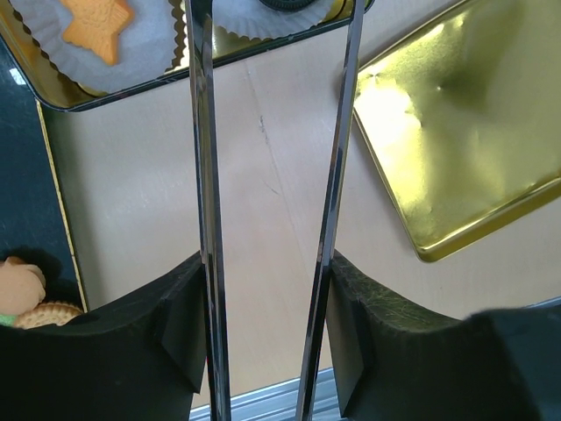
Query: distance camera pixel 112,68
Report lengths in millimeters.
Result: Roughly 191 millimeters.
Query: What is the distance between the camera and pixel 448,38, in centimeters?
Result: I'd say 22.3 centimeters.
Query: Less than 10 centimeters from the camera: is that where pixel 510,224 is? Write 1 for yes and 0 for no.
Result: 0
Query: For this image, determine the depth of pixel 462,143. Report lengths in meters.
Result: Estimated at 0.258 meters.
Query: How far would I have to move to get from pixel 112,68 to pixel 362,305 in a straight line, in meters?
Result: I'd say 0.189 meters.
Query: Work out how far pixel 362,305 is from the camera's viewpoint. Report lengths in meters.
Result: It's roughly 0.082 meters from the lens.
